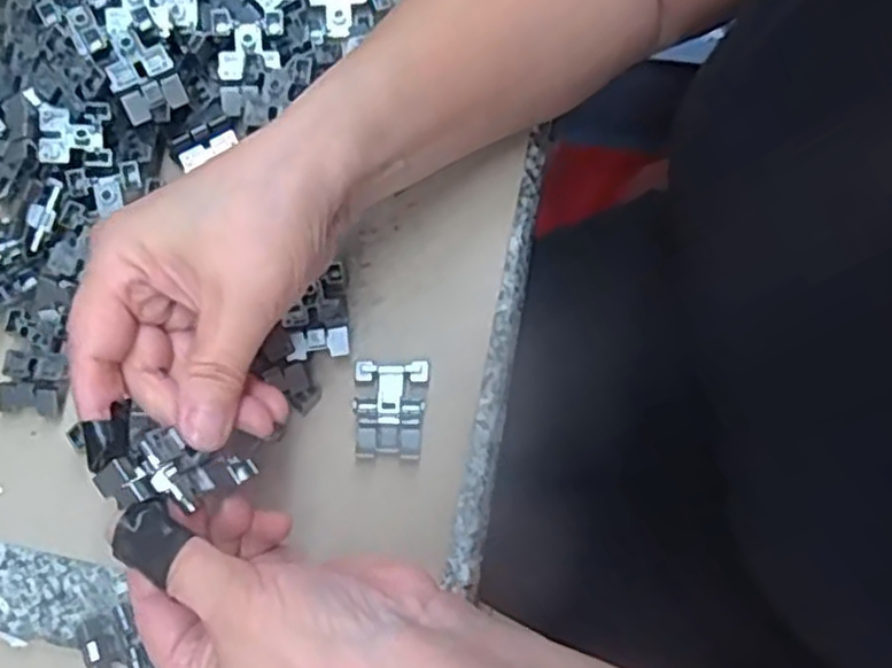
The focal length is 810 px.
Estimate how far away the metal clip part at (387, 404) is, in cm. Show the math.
Edges: (412, 360), (412, 462)
Real size: about 4.4 cm
Size in pixels = 462 - 360 = 102 px
Depth = focal length * real size / size in pixels = 810 * 4.4 / 102 = 34.9 cm
